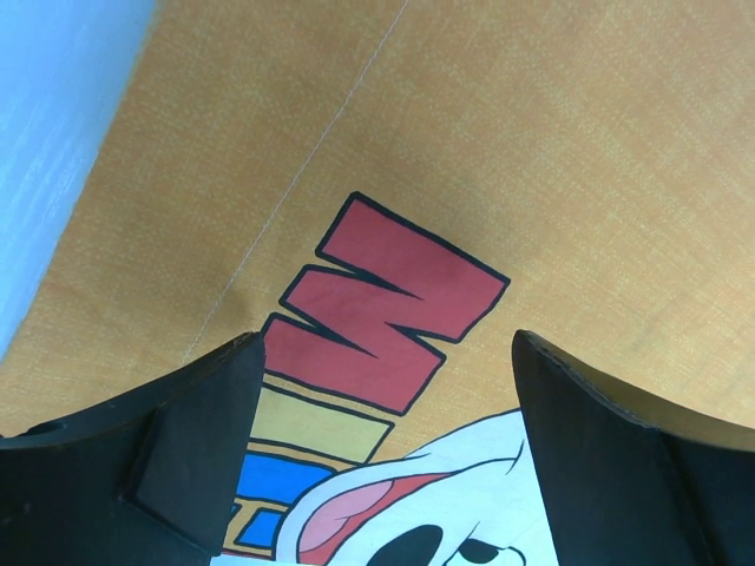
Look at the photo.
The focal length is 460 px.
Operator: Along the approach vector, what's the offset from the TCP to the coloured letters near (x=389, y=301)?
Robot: about 2.1 centimetres
